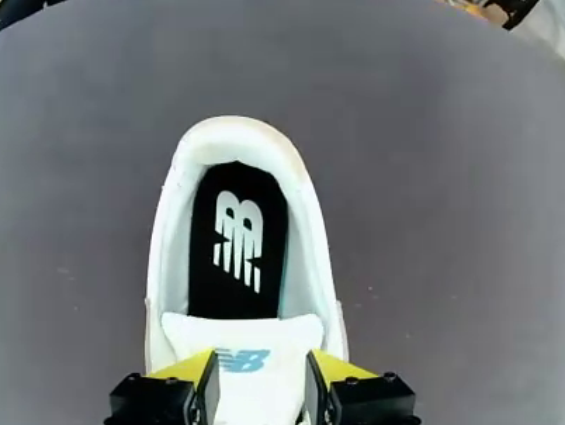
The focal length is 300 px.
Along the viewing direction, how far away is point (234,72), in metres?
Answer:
around 0.238 m
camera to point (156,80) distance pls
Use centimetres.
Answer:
around 23.1 cm
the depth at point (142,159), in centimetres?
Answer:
around 22.0 cm
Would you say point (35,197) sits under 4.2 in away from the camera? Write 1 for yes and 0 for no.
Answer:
0
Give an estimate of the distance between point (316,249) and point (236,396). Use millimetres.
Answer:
around 78 mm
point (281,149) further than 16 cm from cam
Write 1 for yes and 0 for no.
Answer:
0
